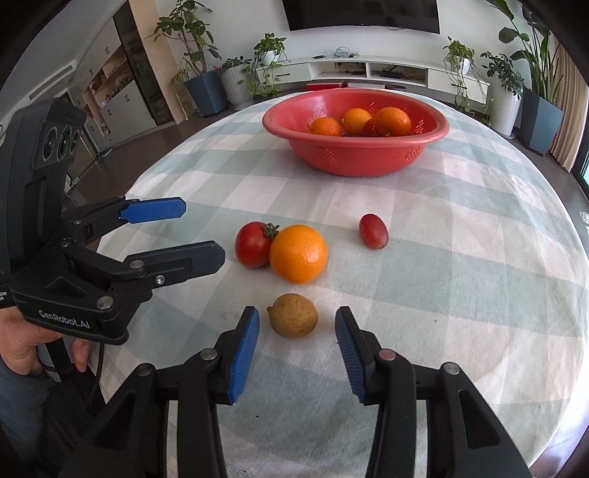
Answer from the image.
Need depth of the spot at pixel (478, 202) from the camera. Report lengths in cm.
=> Looks like 16.1cm.
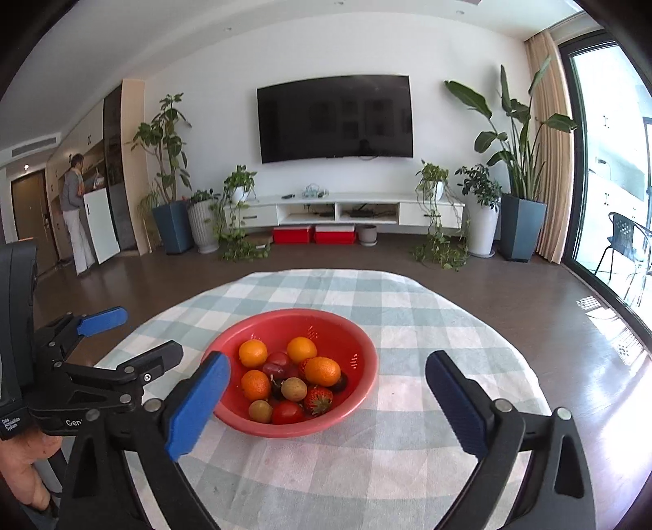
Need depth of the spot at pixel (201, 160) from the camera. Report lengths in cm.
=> Looks like 211.3cm.
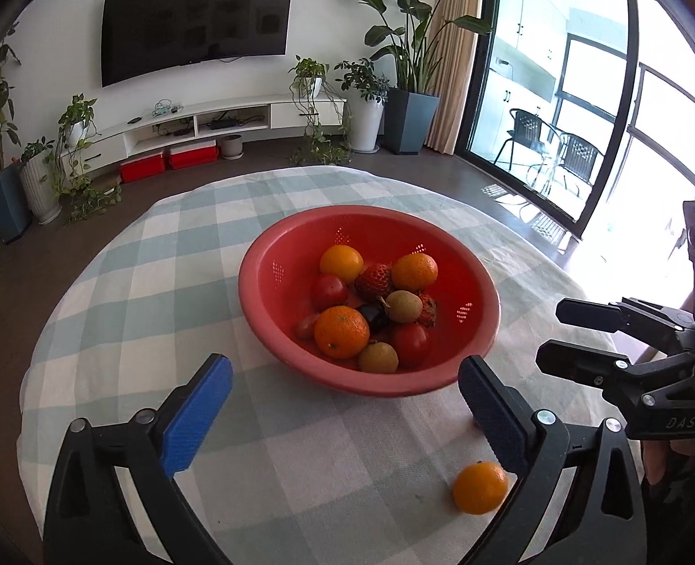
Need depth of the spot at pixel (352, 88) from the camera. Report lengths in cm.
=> Looks like 168.5cm.
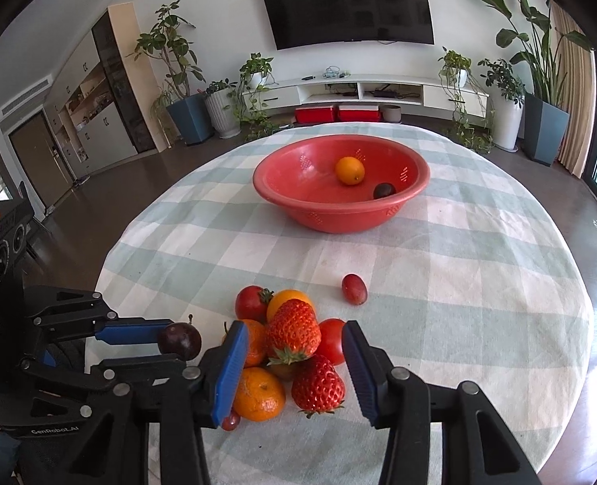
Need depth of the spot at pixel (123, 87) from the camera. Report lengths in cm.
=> Looks like 206.3cm.
